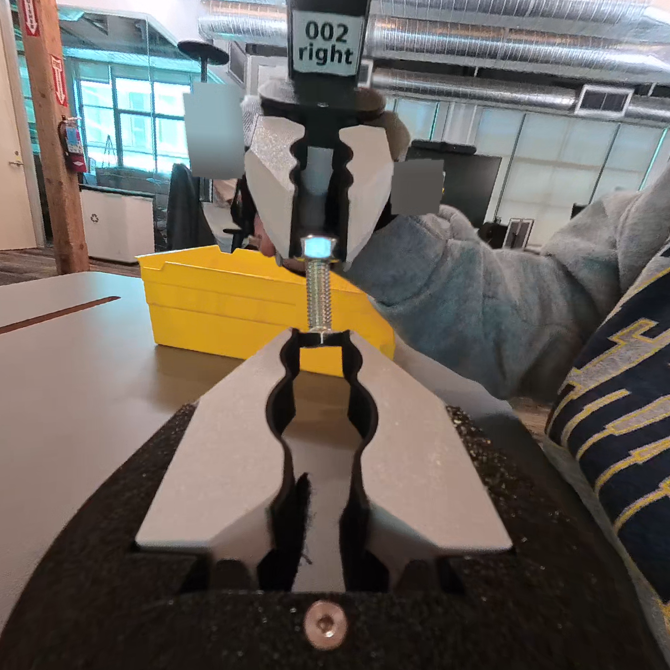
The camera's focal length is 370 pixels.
In this image, which is closer: the spot at 24,483 or the silver bolt at pixel 318,299?
the silver bolt at pixel 318,299
How far off is the hex nut at pixel 318,249 from whoever took this picture?
about 138 millimetres
So how far away from us is the spot at 374,624 in this picture?
about 46 millimetres
What's the z-distance of the spot at 27,241 from the camera?
about 4259 millimetres
camera to the spot at 203,554 distance pls
about 58 millimetres
Give me the range from the camera to the spot at 519,481.
about 74 millimetres
Need depth of the spot at 217,470 from the camera.
about 73 millimetres
the depth at the spot at 571,20?
about 4028 millimetres
